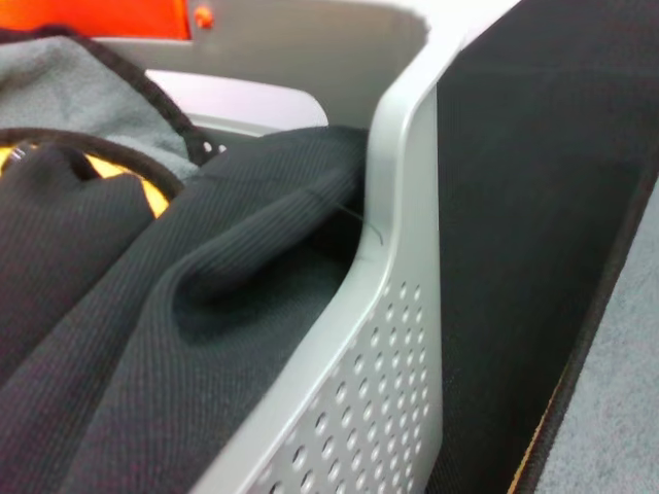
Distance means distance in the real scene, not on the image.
- Length of the straight line joining the spot at [62, 209] and the spot at [258, 447]?
- 6.7 centimetres
- In terms of distance to the camera, which is greater: the spot at [358, 474] or the spot at [144, 462]?
- The spot at [358, 474]
- Distance of the spot at [141, 369] relative to the spot at [277, 427]?
- 2.9 centimetres
- From where this photo was taken, how far away is the spot at [141, 369]?
- 10.6 centimetres
